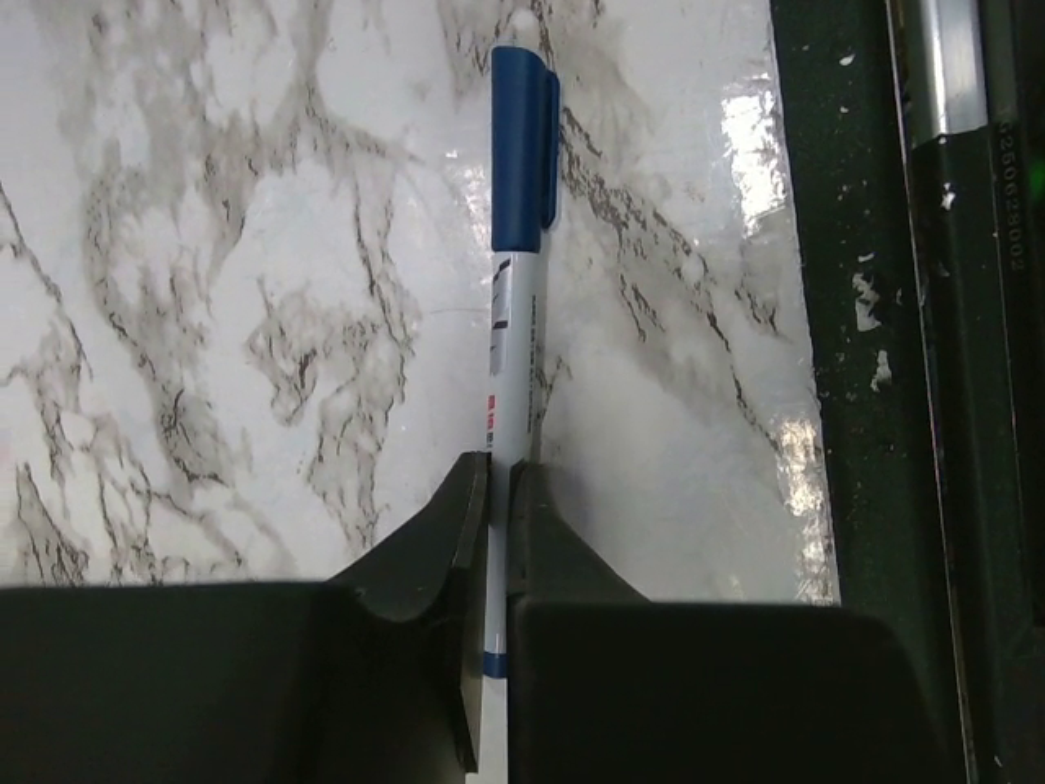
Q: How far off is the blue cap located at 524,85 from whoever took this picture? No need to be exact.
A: 13 centimetres or so.
